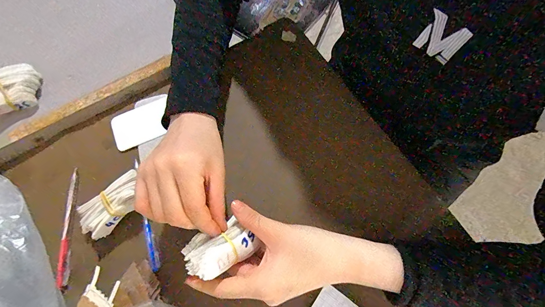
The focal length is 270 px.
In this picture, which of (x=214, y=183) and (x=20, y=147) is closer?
(x=214, y=183)

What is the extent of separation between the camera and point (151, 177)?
250mm

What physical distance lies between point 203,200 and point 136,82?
8.79 inches

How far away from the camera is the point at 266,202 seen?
0.382 m

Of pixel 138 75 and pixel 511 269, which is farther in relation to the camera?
pixel 138 75

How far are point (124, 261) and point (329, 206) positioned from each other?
0.263 meters

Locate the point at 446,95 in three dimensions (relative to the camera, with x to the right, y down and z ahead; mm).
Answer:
(212, -71, 334)

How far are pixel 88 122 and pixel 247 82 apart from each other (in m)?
0.223

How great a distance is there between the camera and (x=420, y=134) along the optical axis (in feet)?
1.150

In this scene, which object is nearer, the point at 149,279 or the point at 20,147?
the point at 149,279

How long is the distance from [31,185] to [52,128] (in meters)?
0.077

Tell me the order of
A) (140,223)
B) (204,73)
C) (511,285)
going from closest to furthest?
(511,285) → (140,223) → (204,73)

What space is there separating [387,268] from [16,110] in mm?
474

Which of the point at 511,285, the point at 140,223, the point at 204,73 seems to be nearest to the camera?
the point at 511,285

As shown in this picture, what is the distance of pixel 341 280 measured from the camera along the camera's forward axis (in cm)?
24.9

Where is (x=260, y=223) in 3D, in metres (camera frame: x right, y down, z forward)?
(-0.012, 0.067, 0.260)

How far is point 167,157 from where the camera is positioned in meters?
0.235

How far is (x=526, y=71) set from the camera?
27.7cm

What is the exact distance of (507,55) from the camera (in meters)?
0.288

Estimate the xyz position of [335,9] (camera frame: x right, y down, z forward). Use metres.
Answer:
(0.206, -0.466, 0.892)

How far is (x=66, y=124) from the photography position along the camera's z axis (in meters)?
0.362

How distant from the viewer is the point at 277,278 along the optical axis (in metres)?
0.238

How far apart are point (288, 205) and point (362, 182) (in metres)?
0.105
